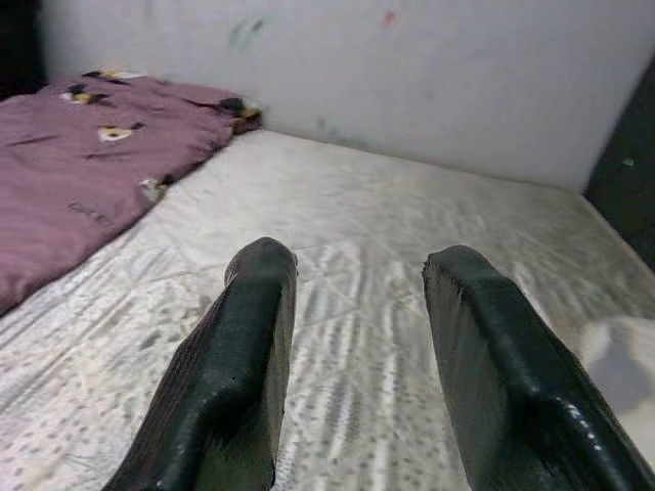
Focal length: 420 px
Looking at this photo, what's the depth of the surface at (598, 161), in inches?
47.4 in.

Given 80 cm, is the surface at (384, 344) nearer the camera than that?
Yes

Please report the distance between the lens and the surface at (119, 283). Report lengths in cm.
The surface at (119, 283) sits about 63.7 cm away.

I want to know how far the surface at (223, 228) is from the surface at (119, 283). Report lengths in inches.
My estimate is 9.0 in.

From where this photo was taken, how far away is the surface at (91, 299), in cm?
Around 60.1 cm.

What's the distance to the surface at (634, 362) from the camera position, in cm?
Maybe 48.9 cm.

